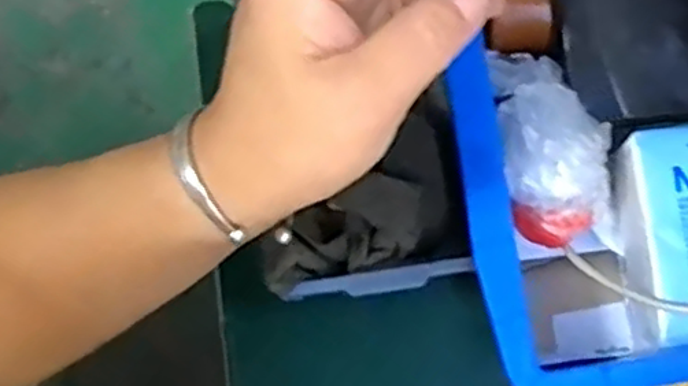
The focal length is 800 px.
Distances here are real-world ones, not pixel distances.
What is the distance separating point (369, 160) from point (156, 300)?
11.8 cm

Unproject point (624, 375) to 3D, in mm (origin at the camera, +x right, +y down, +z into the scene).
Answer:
(106, 69, 288)

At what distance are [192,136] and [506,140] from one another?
0.13m

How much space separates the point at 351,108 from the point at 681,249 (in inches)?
5.71

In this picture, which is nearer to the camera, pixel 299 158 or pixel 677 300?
pixel 299 158

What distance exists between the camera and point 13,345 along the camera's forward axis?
0.32 m

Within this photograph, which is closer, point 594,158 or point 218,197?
point 218,197

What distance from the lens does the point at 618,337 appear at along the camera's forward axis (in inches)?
13.27

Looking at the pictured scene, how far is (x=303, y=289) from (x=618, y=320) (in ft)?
0.46

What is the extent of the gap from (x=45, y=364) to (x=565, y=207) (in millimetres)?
216

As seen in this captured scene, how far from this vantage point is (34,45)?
1.34m

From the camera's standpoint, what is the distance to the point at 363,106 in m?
0.24

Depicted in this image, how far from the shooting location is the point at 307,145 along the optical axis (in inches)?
9.54

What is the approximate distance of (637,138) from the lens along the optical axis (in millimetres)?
309

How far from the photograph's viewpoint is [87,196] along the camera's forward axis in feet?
0.94

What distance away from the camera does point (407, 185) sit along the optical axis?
33.4 centimetres

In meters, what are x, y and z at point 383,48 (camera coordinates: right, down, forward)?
(0.012, -0.042, 0.238)

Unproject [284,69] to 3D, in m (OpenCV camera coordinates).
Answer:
(-0.016, -0.036, 0.242)

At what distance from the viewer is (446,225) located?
14.29 inches
